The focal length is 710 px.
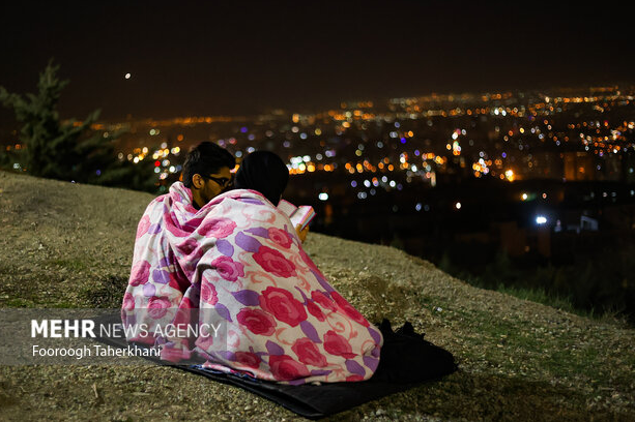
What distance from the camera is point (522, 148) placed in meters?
21.5

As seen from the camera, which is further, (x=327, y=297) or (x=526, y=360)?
(x=526, y=360)

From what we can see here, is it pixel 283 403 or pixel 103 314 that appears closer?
pixel 283 403

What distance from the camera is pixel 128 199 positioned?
10.2 metres

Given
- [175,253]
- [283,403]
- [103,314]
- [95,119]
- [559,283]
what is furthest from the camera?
[95,119]

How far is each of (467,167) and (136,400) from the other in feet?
72.3

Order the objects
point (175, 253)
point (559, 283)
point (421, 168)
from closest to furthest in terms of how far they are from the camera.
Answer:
point (175, 253) < point (559, 283) < point (421, 168)

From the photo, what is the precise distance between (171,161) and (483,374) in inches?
592

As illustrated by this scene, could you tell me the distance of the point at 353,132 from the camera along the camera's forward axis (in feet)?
92.4

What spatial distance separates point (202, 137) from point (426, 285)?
48.1 ft

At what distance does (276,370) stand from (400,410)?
648 millimetres

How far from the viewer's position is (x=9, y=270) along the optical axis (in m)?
5.73

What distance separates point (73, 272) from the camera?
19.3 feet

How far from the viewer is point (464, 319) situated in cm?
572

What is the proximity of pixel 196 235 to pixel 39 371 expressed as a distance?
1074mm

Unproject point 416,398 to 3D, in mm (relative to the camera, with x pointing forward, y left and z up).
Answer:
(3712, -516, -976)

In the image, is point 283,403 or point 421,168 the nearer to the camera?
point 283,403

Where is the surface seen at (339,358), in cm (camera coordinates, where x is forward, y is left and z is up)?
(374, -11, -77)

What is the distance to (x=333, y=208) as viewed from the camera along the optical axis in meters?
21.5

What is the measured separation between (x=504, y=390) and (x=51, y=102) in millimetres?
13177

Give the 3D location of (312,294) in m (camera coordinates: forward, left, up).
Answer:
(3.85, 0.03, -0.45)

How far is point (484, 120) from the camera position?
22498 mm

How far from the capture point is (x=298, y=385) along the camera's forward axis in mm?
3566
